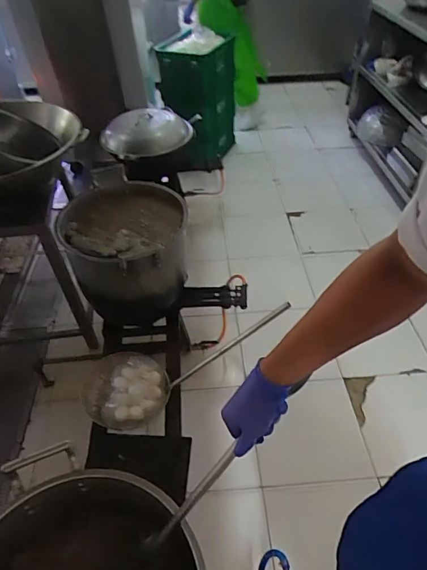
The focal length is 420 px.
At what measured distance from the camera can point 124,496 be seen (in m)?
0.859

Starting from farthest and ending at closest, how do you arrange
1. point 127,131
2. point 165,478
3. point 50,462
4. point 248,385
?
point 127,131 → point 165,478 → point 50,462 → point 248,385

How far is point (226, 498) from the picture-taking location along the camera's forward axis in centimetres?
129.3

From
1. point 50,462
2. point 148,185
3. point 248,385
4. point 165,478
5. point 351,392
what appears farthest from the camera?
point 351,392

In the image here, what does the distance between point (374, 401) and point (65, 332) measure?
1248 mm

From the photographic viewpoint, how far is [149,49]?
2.394 meters

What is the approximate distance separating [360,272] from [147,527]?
677 mm

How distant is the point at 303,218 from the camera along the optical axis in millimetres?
2512

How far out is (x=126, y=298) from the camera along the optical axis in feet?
4.142

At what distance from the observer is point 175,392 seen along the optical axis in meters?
1.288

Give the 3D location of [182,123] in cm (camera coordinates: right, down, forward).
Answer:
(-14.5, -75.7, 196.1)

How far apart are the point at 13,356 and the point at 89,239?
701 mm

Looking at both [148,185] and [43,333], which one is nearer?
[148,185]

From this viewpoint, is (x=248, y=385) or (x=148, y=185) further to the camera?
(x=148, y=185)

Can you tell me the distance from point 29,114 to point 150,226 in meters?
0.613

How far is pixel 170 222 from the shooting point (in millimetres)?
1268

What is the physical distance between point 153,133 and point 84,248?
910mm

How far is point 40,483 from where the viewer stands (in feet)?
2.433

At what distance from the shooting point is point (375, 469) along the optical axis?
4.859 feet

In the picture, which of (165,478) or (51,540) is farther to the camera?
(165,478)

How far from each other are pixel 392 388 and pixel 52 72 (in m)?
2.345

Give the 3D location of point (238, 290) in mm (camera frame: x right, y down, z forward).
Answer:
(90, 20, 1530)

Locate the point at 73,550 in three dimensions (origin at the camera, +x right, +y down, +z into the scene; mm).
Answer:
(-267, 507, 798)
